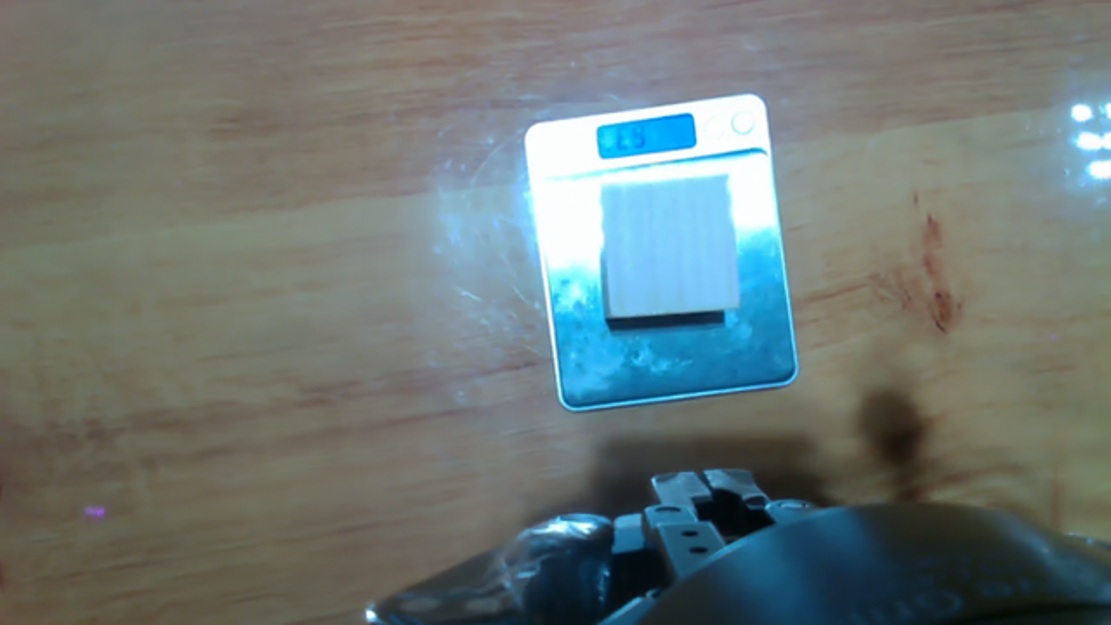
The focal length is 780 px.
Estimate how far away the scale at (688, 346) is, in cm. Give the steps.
Actual size ≈ 12.6 cm
Opposite edges: (643, 111), (679, 398)
Size in pixels = sqrt((679 - 643)^2 + (398 - 111)^2) = 289 px
Distance from the camera = focal length * actual size / size in pixels = 780 * 12.6 / 289 = 34.0 cm
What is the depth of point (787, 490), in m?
0.353
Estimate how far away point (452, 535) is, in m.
0.356
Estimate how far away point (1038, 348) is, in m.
0.351
